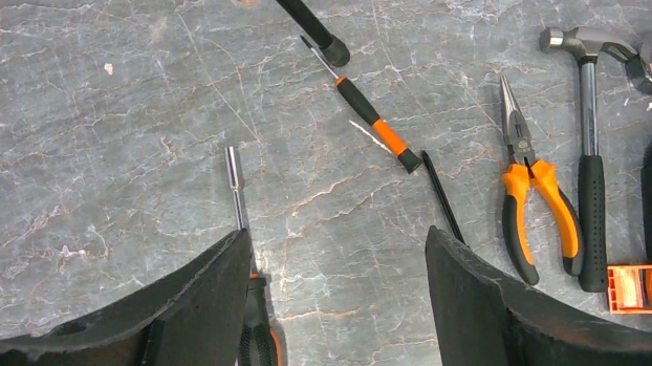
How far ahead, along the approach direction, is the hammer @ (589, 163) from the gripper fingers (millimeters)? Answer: Approx. 158 mm.
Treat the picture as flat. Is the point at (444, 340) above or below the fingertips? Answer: Below.
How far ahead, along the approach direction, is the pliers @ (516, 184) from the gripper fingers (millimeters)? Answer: Approx. 140 mm.
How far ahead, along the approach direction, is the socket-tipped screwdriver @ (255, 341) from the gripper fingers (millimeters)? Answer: Approx. 37 mm.
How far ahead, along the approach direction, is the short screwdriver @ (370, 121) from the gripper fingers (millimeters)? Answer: Approx. 186 mm.
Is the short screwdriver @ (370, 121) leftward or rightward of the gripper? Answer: Right.
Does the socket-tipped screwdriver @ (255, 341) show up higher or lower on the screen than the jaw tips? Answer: Lower.
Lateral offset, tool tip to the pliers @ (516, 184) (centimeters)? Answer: Right by 13.4 cm.
